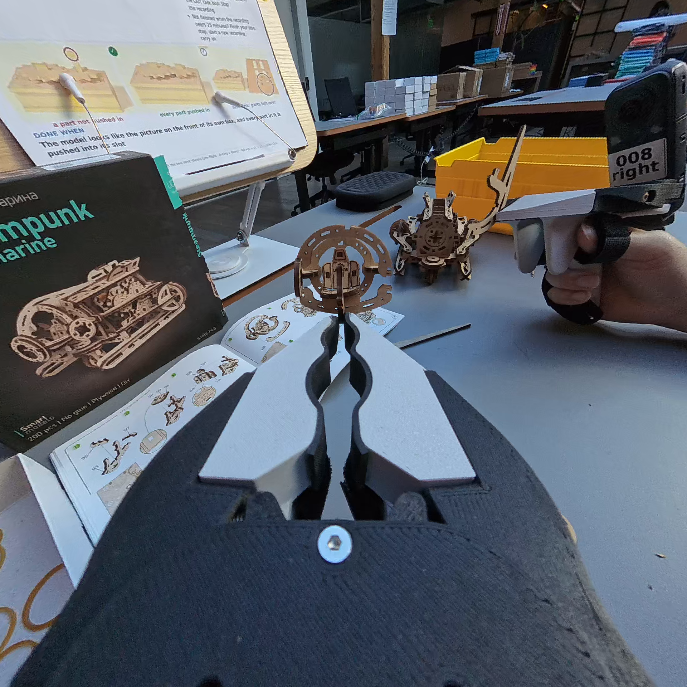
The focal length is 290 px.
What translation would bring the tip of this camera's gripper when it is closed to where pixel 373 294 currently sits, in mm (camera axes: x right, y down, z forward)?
(37, -45, 196)

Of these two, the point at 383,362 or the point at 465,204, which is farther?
the point at 465,204

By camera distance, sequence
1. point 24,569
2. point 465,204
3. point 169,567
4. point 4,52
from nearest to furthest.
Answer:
1. point 169,567
2. point 24,569
3. point 4,52
4. point 465,204

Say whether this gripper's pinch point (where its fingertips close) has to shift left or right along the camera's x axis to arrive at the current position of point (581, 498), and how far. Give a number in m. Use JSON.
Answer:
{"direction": "right", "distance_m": 0.144}

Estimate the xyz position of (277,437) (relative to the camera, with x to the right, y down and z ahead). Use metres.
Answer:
(-0.017, 0.024, 0.074)

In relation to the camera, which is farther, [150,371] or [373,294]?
[373,294]

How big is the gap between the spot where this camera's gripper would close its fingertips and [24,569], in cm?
23.5

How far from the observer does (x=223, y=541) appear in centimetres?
5.1

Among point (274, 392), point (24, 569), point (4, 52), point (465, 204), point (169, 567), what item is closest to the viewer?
point (169, 567)

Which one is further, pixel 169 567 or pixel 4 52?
pixel 4 52

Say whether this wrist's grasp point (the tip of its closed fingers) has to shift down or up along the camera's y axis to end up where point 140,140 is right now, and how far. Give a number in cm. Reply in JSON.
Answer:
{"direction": "up", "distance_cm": 17.5}

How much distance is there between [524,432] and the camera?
20.8cm

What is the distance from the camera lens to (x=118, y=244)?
22.2 cm

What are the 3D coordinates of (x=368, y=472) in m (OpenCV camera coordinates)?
(0.006, 0.032, 0.072)

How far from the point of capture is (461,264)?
35.8 cm

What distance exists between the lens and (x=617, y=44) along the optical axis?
4723 mm

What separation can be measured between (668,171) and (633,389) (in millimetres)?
179

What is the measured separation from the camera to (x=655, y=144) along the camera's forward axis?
0.231 metres

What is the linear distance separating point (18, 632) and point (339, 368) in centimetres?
23.0

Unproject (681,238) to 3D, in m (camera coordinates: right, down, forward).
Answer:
(0.479, -0.149, 0.408)

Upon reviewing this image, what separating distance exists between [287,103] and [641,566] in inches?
20.64

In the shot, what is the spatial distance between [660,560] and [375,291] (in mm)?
302

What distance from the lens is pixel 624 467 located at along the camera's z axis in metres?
0.185

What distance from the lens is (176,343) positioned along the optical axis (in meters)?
0.293

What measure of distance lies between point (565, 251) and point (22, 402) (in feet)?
1.400

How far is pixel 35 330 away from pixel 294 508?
0.220 metres

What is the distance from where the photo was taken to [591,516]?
6.53 inches
